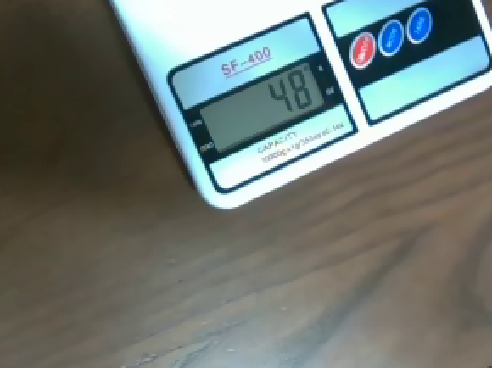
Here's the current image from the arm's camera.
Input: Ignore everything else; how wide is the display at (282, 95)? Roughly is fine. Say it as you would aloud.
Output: Two centimetres.
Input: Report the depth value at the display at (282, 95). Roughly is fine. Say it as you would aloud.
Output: Twenty-three centimetres.
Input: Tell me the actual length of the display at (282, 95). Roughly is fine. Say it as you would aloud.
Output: Five centimetres.
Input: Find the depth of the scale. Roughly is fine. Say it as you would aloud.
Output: Twenty-three centimetres.
